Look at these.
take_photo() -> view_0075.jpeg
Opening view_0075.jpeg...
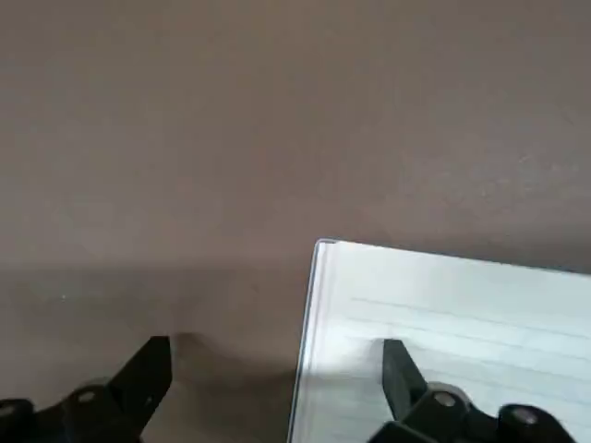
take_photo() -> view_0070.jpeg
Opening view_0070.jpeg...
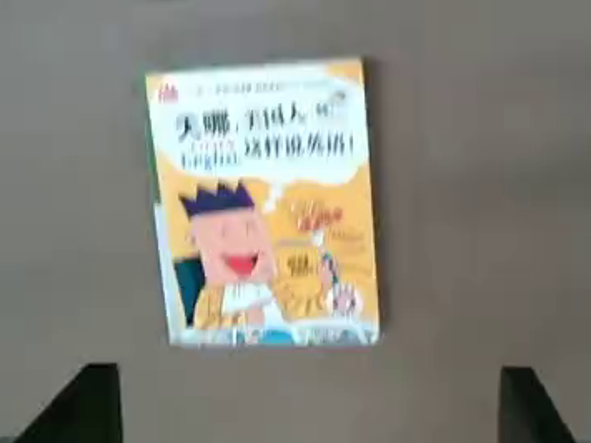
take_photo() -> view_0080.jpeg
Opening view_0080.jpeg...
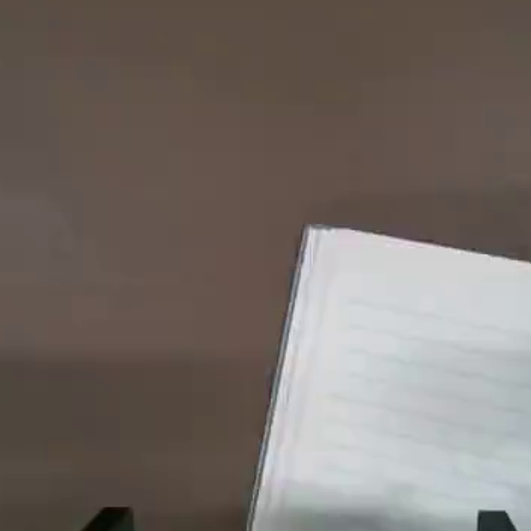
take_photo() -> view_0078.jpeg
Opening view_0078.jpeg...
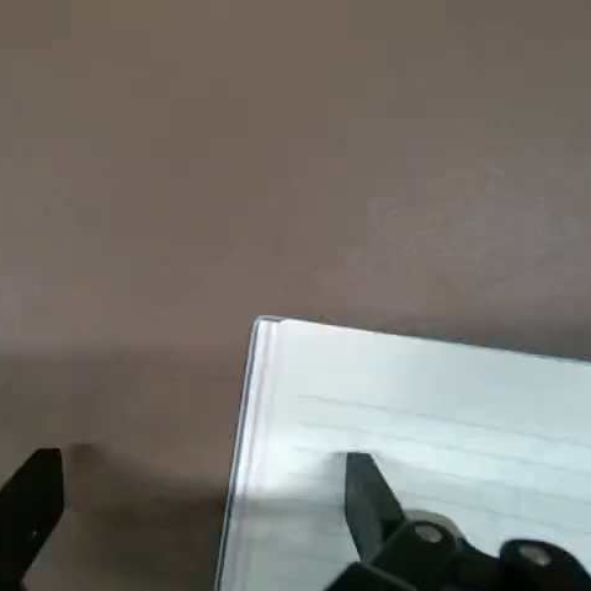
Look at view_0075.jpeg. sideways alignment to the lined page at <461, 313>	right by 7.4 cm
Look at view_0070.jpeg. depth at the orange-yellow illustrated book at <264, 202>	52.8 cm
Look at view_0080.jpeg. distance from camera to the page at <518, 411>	19.7 cm
